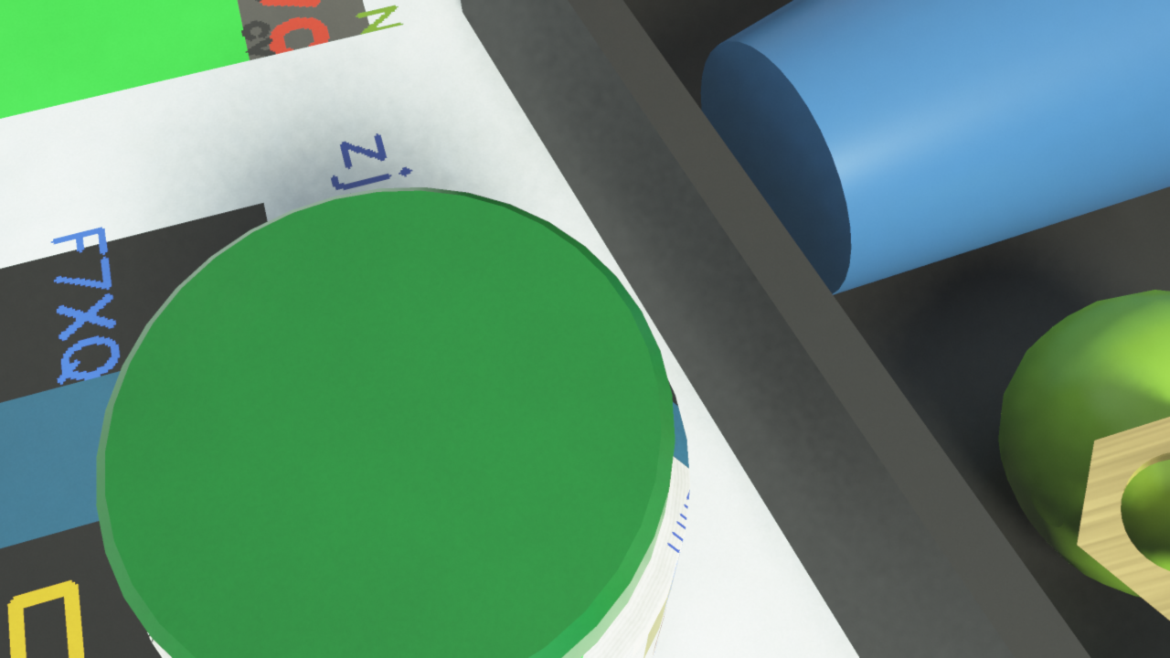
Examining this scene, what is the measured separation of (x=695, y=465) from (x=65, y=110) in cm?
21.2

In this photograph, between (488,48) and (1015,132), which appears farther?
(488,48)

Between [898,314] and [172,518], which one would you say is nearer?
[172,518]

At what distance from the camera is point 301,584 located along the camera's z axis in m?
0.137

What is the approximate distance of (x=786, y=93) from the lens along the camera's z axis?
0.731ft

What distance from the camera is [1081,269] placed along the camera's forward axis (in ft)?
0.937

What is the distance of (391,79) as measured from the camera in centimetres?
32.1

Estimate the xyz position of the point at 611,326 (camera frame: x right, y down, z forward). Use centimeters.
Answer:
(0.4, 0.0, 15.3)

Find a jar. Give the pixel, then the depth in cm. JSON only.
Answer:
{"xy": [397, 444], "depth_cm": 14.5}

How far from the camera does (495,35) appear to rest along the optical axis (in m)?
0.307

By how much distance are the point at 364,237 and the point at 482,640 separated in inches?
2.44

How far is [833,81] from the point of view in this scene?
0.716 ft

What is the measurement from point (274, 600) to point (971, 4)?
178 mm

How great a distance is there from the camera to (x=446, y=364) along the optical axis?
150 mm

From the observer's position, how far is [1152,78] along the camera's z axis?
0.225 meters

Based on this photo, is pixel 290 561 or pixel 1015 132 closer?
pixel 290 561

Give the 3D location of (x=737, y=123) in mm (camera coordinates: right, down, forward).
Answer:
(36, -48, 252)

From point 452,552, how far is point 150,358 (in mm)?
52
